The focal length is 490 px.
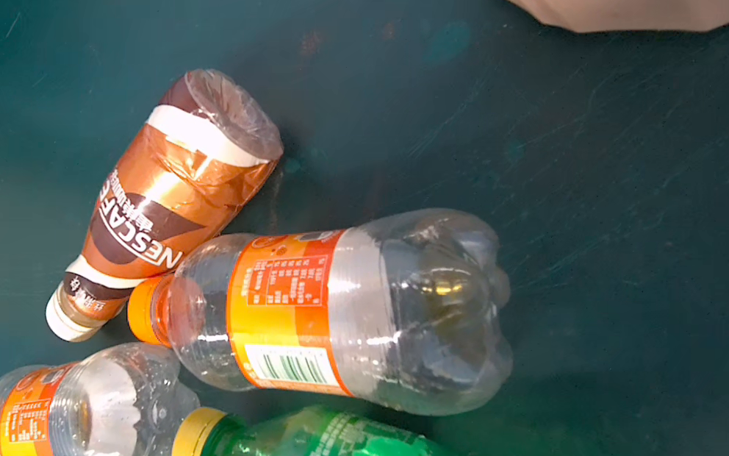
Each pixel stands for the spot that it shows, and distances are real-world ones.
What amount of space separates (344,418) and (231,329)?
50mm

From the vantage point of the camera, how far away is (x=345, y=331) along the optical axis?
159 millimetres

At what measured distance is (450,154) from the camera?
220mm

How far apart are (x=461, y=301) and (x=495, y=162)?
76 mm

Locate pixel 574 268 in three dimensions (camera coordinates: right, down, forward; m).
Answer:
(0.070, 0.014, 0.197)

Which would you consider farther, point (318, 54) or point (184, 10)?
point (184, 10)

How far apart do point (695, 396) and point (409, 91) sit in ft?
0.468

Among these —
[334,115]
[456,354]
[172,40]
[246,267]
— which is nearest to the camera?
[456,354]

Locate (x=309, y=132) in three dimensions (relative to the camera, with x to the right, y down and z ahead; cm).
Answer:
(-2.9, -4.4, 24.5)

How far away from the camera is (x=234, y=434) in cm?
18.8

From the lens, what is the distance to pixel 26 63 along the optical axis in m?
0.349

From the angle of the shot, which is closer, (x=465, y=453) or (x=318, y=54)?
(x=465, y=453)

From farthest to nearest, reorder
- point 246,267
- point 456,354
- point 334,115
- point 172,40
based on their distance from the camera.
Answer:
point 172,40 > point 334,115 > point 246,267 > point 456,354

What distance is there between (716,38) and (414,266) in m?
0.126

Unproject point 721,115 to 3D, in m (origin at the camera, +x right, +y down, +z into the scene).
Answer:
(0.110, -0.034, 0.192)

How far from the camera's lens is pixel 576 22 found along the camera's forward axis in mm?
199

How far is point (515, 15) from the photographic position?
0.727 ft

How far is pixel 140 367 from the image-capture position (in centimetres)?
20.7

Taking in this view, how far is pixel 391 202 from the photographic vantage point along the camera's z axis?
0.733 feet

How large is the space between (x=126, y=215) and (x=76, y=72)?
189 millimetres

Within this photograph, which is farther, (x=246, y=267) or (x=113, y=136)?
(x=113, y=136)

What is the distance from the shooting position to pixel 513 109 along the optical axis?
0.215 m

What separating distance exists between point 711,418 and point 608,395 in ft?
0.083
